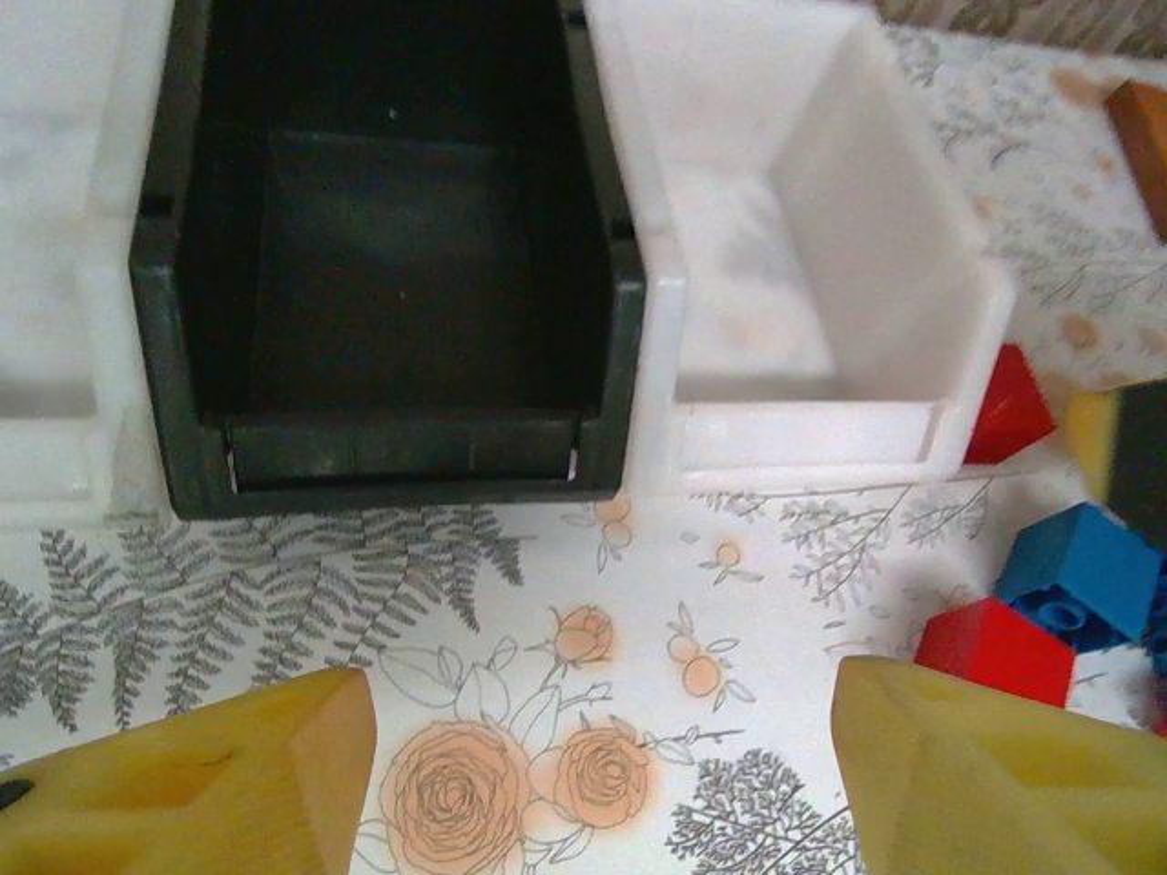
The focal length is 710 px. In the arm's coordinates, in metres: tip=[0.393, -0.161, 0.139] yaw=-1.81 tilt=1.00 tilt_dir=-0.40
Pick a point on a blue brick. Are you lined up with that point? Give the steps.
Blue brick: pixel (1080, 575)
Going straight down, the gripper lands at: (496, 776)
Error right in the image ≈ 0.186 m
Error up in the image ≈ 0.060 m
Image right, in the arm's axes = (cos(yaw), sin(yaw)) = (cos(-1.81), sin(-1.81)) = (-0.237, -0.972)
Image up, in the arm's axes = (-sin(yaw), cos(yaw)) = (0.972, -0.237)
Move = error right × image right + error up × image up = 0.186 × (-0.237, -0.972) + 0.060 × (0.972, -0.237) = (0.014, -0.195) m
Target = tip + move = (0.393, -0.161) + (0.014, -0.195) = (0.407, -0.356) m
Distance to move = √(0.014² + (-0.195)²) = 0.196 m
Lined up (within 0.02 m)? 0.196 ≥ 0.02, so no
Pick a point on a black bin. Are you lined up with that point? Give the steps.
Black bin: pixel (387, 268)
Going straight down, the gripper lands at: (496, 776)
Error right in the image ≈ -0.051 m
Error up in the image ≈ 0.166 m
Image right, in the arm's axes = (cos(yaw), sin(yaw)) = (cos(-1.81), sin(-1.81)) = (-0.237, -0.972)
Image up, in the arm's axes = (-sin(yaw), cos(yaw)) = (0.972, -0.237)
Move = error right × image right + error up × image up = -0.051 × (-0.237, -0.972) + 0.166 × (0.972, -0.237) = (0.173, 0.010) m
Target = tip + move = (0.393, -0.161) + (0.173, 0.010) = (0.566, -0.151) m
Distance to move = √(0.173² + 0.010²) = 0.173 m
Lined up (within 0.02 m)? 0.173 ≥ 0.02, so no
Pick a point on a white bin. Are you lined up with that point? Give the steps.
White bin: pixel (828, 314)
Going straight down, the gripper lands at: (496, 776)
Error right in the image ≈ 0.123 m
Error up in the image ≈ 0.171 m
Image right, in the arm's axes = (cos(yaw), sin(yaw)) = (cos(-1.81), sin(-1.81)) = (-0.237, -0.972)
Image up, in the arm's axes = (-sin(yaw), cos(yaw)) = (0.972, -0.237)
Move = error right × image right + error up × image up = 0.123 × (-0.237, -0.972) + 0.171 × (0.972, -0.237) = (0.137, -0.160) m
Target = tip + move = (0.393, -0.161) + (0.137, -0.160) = (0.530, -0.321) m
Distance to move = √(0.137² + (-0.160)²) = 0.211 m
Lined up (within 0.02 m)? 0.211 ≥ 0.02, so no
